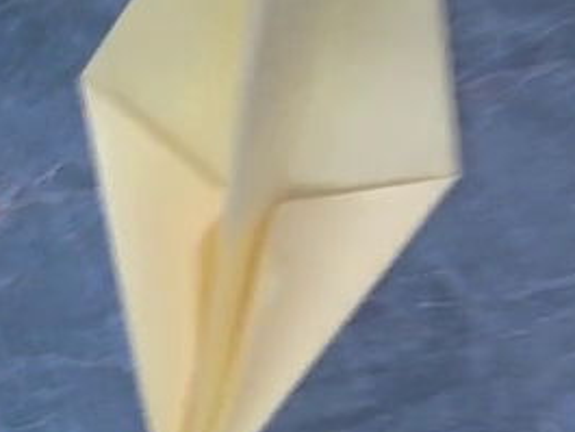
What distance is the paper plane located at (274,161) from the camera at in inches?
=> 10.2 in
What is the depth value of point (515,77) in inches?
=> 9.8 in
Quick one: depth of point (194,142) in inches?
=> 10.3 in
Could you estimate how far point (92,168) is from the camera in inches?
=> 10.5 in
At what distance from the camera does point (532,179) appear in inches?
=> 9.7 in
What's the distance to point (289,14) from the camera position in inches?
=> 10.3 in
